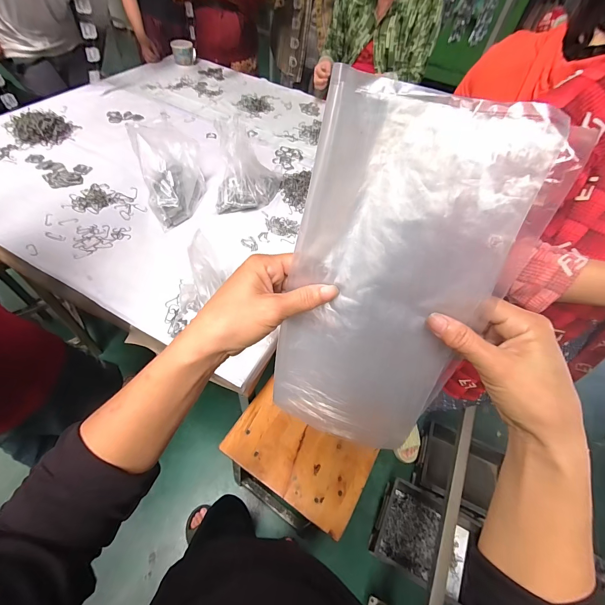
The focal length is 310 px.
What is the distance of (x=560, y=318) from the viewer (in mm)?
471

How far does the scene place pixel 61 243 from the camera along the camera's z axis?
0.732 metres

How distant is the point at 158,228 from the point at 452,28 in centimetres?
170.2

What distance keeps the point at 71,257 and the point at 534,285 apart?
0.888 metres

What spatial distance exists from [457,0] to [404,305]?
1914 millimetres

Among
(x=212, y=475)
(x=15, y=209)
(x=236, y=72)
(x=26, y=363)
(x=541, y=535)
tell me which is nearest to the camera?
(x=541, y=535)

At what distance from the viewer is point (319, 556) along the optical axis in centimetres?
109.4

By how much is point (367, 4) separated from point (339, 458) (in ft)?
5.065

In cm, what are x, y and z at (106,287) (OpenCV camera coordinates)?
(-43.5, -3.4, 69.3)

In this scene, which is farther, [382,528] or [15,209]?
[382,528]

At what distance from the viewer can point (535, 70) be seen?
553mm

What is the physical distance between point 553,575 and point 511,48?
800 millimetres

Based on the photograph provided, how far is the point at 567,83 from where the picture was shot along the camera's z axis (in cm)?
36.7

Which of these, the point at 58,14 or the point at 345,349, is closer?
the point at 345,349

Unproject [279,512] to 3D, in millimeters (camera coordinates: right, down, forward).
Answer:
(-74, 691, 1024)

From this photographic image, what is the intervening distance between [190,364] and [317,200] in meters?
0.150

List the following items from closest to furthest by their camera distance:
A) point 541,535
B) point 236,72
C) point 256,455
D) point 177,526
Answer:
point 541,535 < point 256,455 < point 177,526 < point 236,72

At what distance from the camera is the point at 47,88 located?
4.175 feet

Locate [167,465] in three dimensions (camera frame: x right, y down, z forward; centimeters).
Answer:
(-49.9, 60.2, 115.2)

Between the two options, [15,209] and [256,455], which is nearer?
[256,455]

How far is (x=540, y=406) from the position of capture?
0.658 ft

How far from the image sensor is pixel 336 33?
1.288 meters

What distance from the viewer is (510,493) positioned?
232 mm
